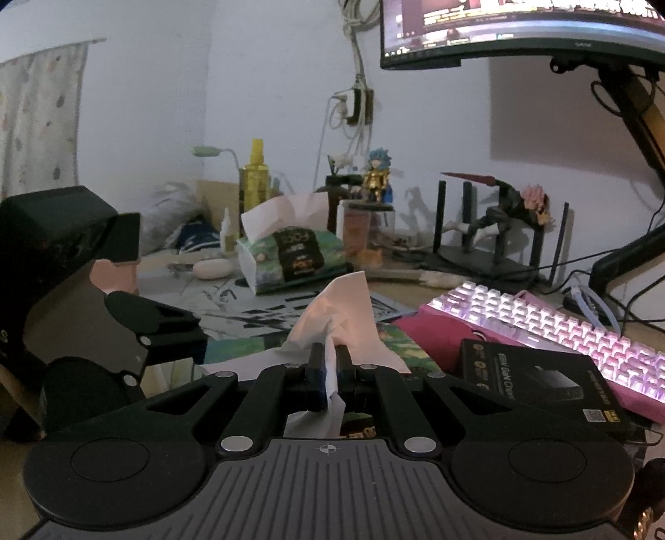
Query: Tell me if the point at x=171, y=224 is beyond 1000 mm from the camera.
Result: yes
Query: Could you estimate how far the point at x=498, y=344 is from the camera? Tell me briefly.
Result: Maybe 219 mm.
Query: Which is nearest the camera out of the point at x=269, y=18 and the point at x=429, y=143? Answer in a sentence.
Result: The point at x=429, y=143 is the nearer one.
Query: How far into the scene is the point at x=133, y=178, counting from the camera? Tell me briefly.
Result: Around 1536 mm.
Query: Could you figure out which of the point at x=96, y=268 and the point at x=464, y=68 is farther away? Tell me briefly.
Result: Looks like the point at x=464, y=68.
Query: Measure the straight-line distance from the point at x=171, y=224 to the point at x=269, y=18. Tell me briefly.
Result: Approximately 1282 mm.
